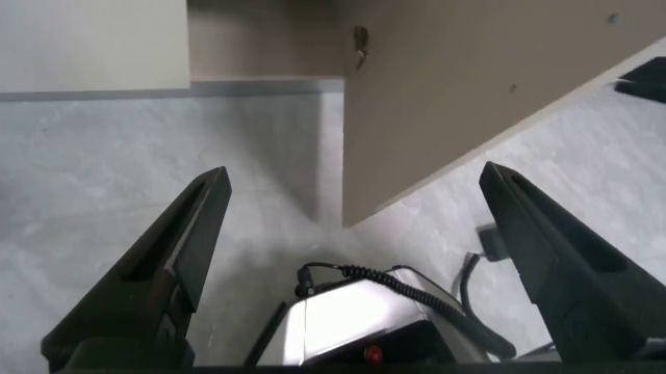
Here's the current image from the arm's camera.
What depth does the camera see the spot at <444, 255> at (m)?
About 0.927 m from the camera.

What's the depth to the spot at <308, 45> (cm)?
The spot at <308, 45> sits about 81.8 cm away.

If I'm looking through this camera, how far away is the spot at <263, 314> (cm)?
Approximately 72.2 cm.

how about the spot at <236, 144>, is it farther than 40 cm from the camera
yes

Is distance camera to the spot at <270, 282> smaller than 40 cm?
no

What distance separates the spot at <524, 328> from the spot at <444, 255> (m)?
Best guess: 0.317 m.

